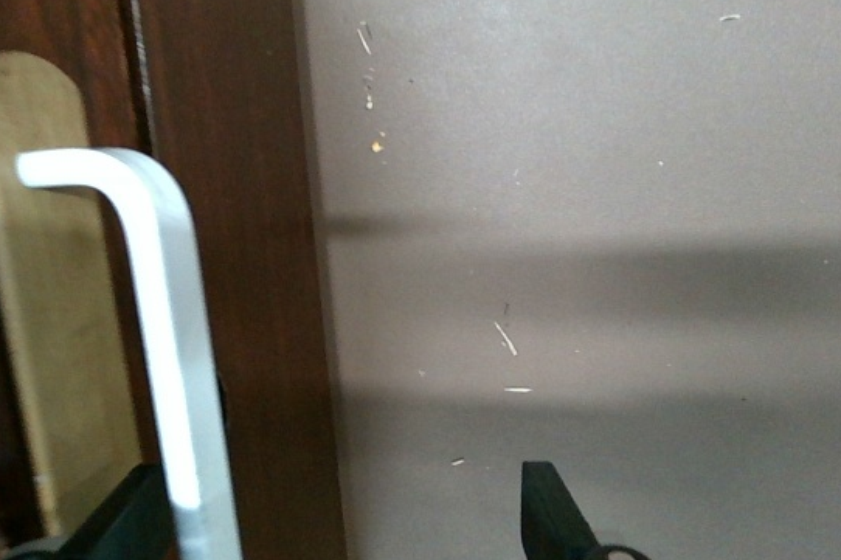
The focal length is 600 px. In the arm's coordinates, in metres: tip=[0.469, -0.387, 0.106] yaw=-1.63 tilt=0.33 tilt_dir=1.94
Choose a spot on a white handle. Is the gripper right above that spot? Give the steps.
White handle: pixel (176, 385)
Where the gripper would land: (435, 334)
Offset right in the picture ≈ -0.022 m
Offset up in the picture ≈ 0.043 m, after correcting for the viewing angle (in raw pixels, the point is below the landing spot)
Picture right, in the arm's axes = (cos(yaw), sin(yaw)) = (cos(-1.63), sin(-1.63)) = (-0.059, -0.998)
Picture up, in the arm's axes = (-sin(yaw), cos(yaw)) = (0.998, -0.059)
Move = offset right * picture right + offset up * picture up = -0.022 * (-0.059, -0.998) + 0.043 * (0.998, -0.059) = (0.044, 0.019) m
Target = tip + move = (0.469, -0.387) + (0.044, 0.019) = (0.513, -0.368) m
Distance to move = sqrt(0.044^2 + 0.019^2) = 0.048 m
Lined up (within 0.02 m)? 0.048 >= 0.02, so no
